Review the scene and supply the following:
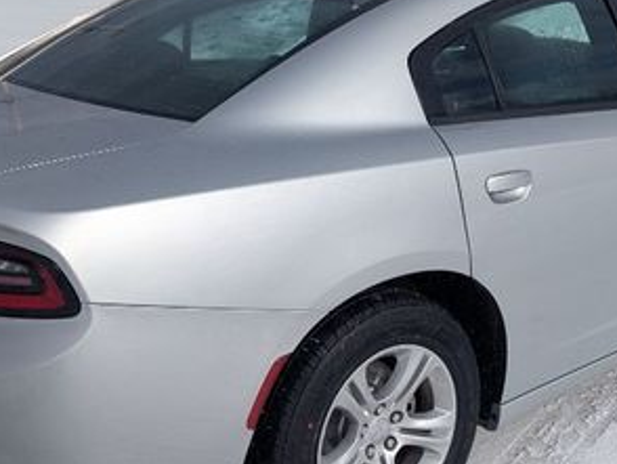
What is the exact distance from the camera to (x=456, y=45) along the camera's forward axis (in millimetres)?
2551

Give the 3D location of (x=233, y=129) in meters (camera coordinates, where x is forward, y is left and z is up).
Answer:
(2.20, 0.17, 0.23)

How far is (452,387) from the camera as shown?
2.51m

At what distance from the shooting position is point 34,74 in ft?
9.52

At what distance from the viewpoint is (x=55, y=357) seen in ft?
5.95

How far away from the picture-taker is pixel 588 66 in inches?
112

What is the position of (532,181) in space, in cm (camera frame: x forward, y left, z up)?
(249, -59, 13)

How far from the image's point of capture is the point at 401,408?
242 centimetres

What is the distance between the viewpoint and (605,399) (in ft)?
10.8

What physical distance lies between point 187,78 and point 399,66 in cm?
55

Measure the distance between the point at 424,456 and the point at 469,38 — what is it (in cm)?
113

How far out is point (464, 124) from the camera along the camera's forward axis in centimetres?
247

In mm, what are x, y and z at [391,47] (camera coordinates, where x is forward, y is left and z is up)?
(2436, -211, 467)

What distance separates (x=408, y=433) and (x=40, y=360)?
1049mm

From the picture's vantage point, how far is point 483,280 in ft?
8.01
